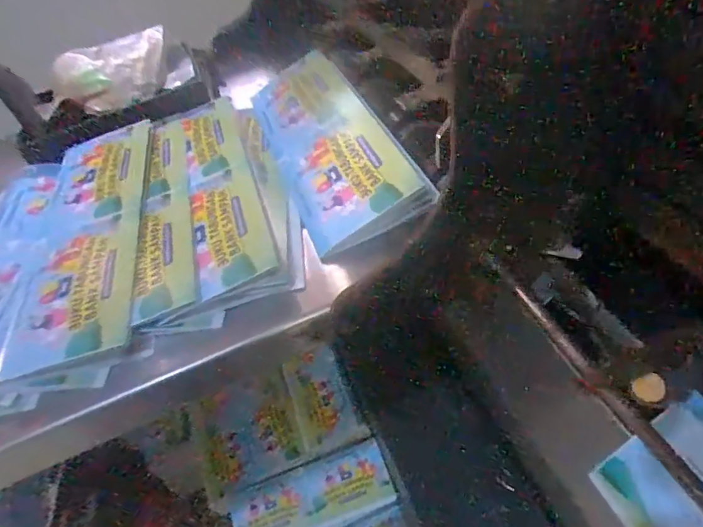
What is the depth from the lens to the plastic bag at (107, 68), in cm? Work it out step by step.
Edges: (53, 90), (162, 59)
Actual span across the line of sight ≈ 14.4 cm
Apparent span = √((162 - 53)² + (90 - 59)²) = 113 px
Focal length ≈ 470 px
Depth = focal length × actual span / apparent span = 470 × 14.4 / 113 = 59.9 cm
